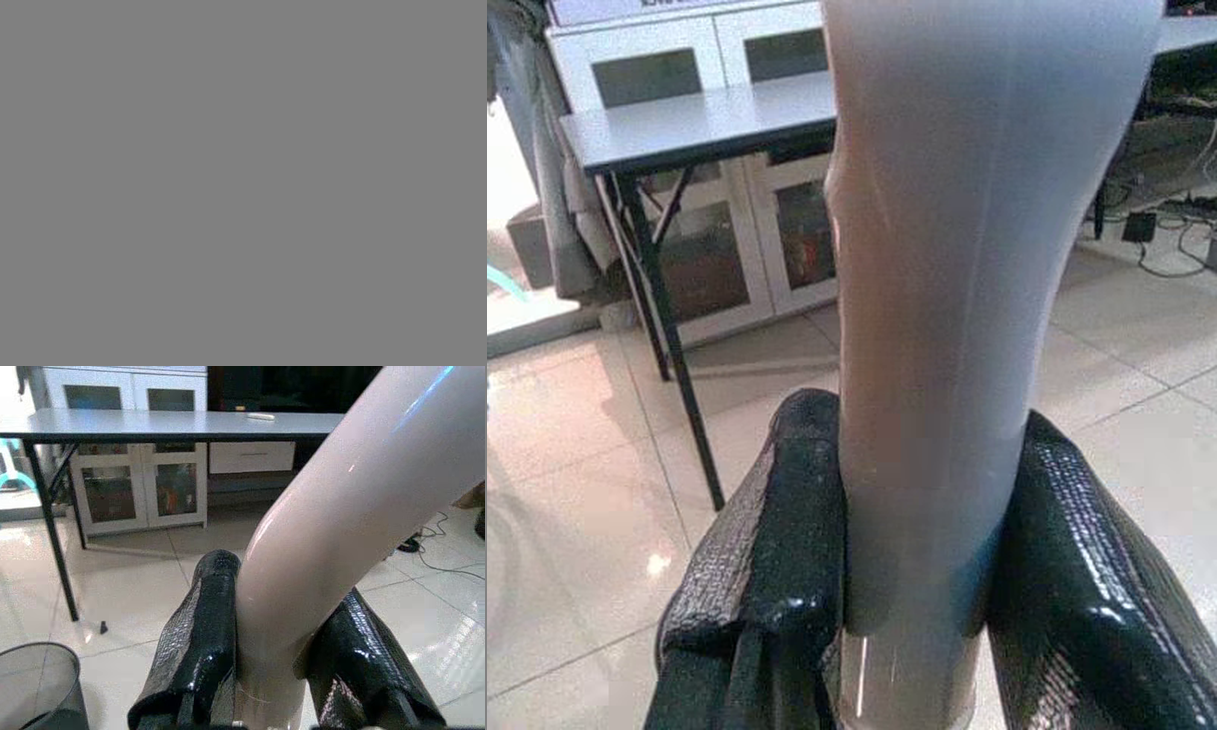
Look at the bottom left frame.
Give me the depth of the spot at pixel (144, 381). No need to be exact.
=> 128 cm
distance camera the spot at pixel (449, 465)
No need to be exact.
=> 7 cm
How far away does the spot at pixel (123, 390) sit from the point where this was shot? No need to be exact.
=> 127 cm
How far does the spot at pixel (64, 407) sit from the spot at pixel (123, 390)? No need to be exact.
=> 24 cm
What's the depth of the spot at pixel (334, 610) in this frame? No need to be exact.
=> 6 cm
Give me the range from the camera to the spot at pixel (239, 591). No need to be exact.
=> 7 cm
